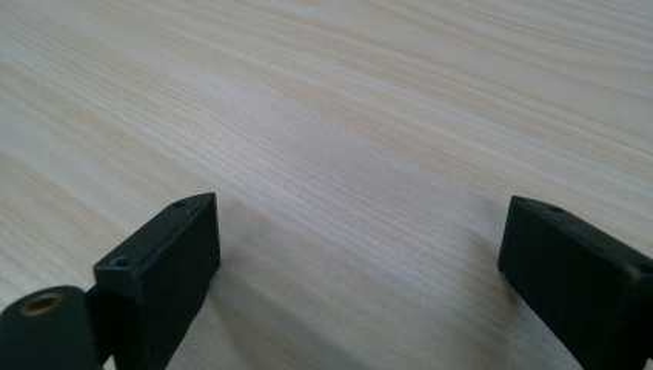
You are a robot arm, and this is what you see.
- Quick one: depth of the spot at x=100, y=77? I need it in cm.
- approximately 13.8 cm
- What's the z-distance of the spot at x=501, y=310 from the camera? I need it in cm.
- approximately 9.6 cm
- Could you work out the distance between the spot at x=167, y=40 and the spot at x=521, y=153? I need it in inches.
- approximately 6.1 in
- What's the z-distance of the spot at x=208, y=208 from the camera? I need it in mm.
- approximately 75 mm
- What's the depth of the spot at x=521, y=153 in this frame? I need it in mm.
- approximately 120 mm
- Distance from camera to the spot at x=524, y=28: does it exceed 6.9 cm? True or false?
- true
